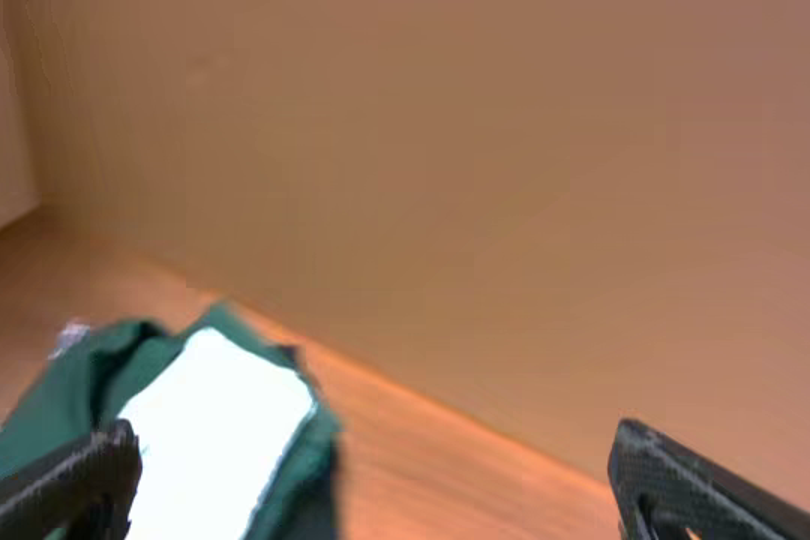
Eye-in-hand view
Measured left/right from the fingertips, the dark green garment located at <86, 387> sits eight inches left.
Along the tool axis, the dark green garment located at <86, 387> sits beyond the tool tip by eight inches.
